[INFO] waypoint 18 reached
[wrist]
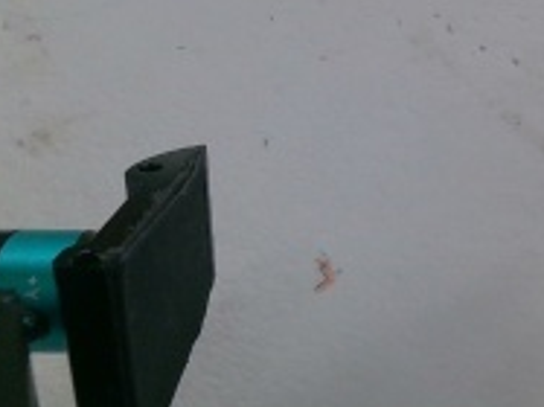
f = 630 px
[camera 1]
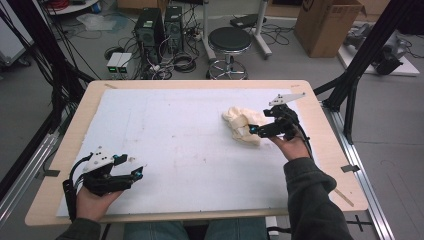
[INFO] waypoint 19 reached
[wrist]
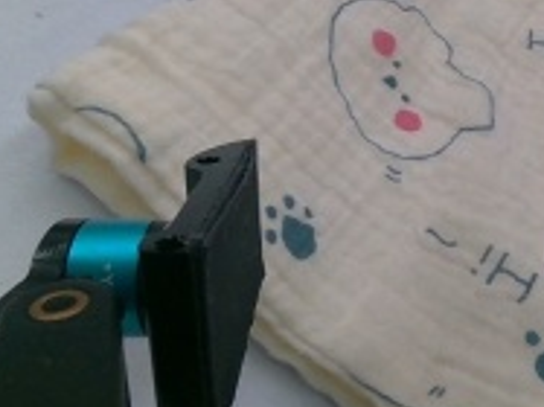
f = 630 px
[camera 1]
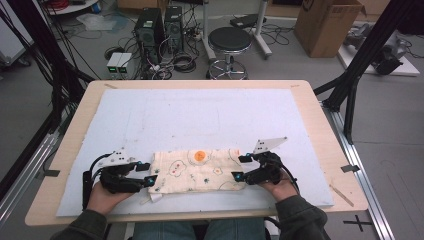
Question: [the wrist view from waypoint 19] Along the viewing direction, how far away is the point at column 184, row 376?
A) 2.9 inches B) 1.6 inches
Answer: A

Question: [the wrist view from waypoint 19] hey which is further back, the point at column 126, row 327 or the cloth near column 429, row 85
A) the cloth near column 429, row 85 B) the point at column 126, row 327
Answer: A

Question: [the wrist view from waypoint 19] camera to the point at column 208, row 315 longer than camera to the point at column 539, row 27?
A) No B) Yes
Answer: A

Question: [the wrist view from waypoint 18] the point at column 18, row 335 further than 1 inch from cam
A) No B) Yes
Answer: B

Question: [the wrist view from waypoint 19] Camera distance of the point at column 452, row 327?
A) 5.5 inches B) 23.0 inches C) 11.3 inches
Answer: A

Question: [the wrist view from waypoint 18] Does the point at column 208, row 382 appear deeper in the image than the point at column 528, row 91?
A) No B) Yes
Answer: A

